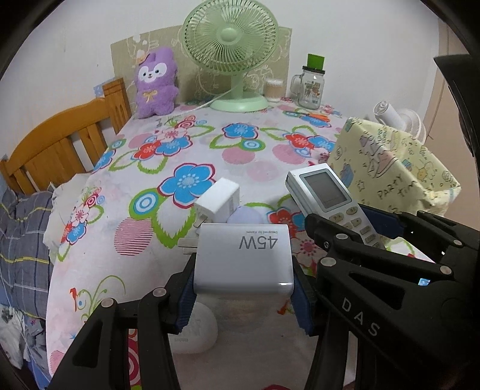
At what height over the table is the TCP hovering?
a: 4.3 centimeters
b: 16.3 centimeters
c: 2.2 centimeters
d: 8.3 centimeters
a

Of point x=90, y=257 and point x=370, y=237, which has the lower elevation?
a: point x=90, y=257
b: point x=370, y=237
a

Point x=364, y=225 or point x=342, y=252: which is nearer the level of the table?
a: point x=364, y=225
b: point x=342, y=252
a

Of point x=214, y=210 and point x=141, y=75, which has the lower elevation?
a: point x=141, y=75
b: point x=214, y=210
b

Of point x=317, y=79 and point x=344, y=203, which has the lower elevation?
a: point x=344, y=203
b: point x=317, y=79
a

